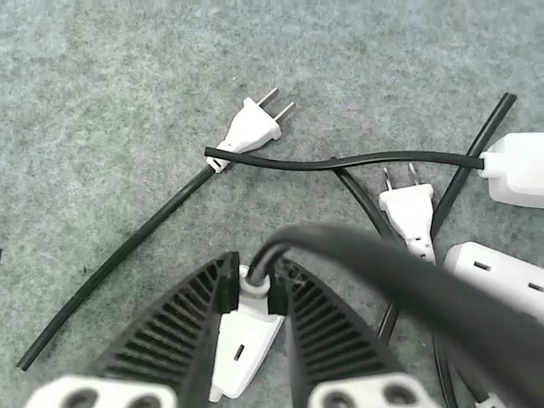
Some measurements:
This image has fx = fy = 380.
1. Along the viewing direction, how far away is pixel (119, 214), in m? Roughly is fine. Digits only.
0.20
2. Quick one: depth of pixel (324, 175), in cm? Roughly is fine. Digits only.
20
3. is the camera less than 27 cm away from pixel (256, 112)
Yep.
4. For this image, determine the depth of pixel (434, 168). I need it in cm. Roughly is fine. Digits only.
19
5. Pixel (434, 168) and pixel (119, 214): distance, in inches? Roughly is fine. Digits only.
6
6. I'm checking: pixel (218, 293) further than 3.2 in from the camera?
Yep.
